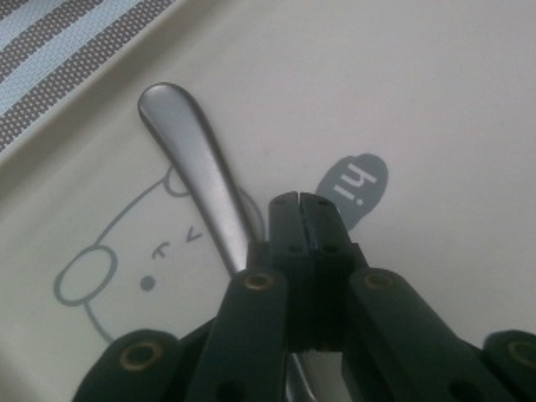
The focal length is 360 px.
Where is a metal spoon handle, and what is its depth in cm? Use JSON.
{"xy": [196, 168], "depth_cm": 11.7}
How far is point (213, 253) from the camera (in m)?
0.113
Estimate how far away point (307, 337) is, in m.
0.073
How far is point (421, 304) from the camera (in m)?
0.061
